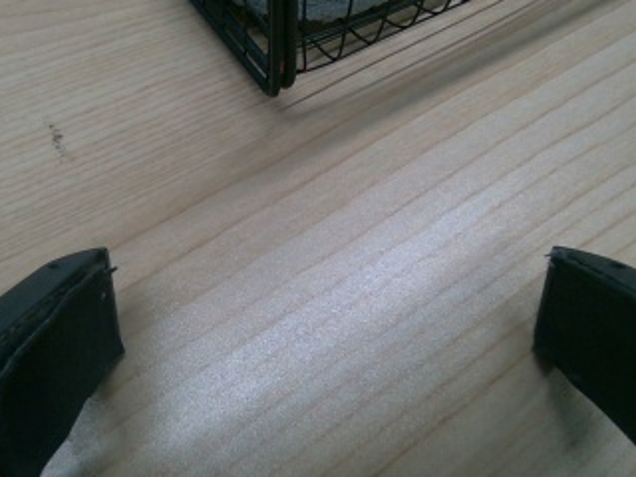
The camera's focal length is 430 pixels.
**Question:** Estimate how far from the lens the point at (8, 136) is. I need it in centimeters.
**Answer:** 12 centimetres

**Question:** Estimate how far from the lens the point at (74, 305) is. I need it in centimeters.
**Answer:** 7 centimetres

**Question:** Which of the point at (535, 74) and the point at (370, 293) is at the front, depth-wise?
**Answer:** The point at (370, 293)

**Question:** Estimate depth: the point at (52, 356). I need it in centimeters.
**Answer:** 6 centimetres

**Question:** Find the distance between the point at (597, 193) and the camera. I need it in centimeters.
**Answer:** 12 centimetres

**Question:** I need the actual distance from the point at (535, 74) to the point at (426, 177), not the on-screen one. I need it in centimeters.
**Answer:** 6 centimetres

